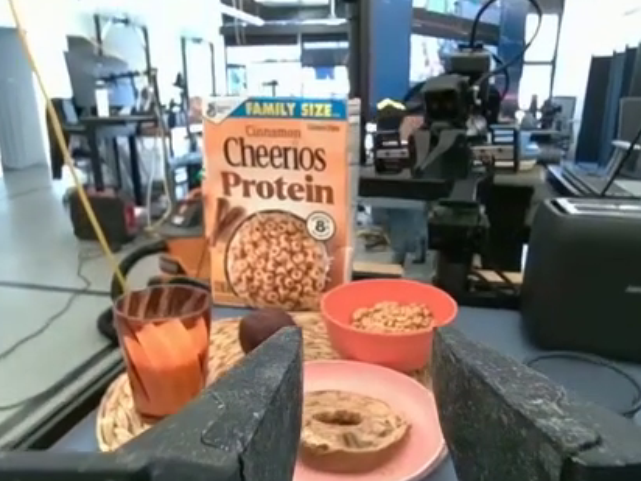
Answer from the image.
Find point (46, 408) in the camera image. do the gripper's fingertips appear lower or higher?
Higher.
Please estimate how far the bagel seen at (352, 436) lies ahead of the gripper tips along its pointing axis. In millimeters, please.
242 mm.
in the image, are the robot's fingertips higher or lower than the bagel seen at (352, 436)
Higher.
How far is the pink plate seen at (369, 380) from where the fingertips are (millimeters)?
411 mm.
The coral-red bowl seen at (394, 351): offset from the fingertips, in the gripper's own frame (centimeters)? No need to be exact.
Right by 5 cm, down by 20 cm and forward by 36 cm.
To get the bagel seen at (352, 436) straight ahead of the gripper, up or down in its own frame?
Down.
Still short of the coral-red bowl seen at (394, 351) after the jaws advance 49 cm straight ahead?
Nope.
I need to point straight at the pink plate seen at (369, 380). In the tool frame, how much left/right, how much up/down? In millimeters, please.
Right by 27 mm and down by 229 mm.
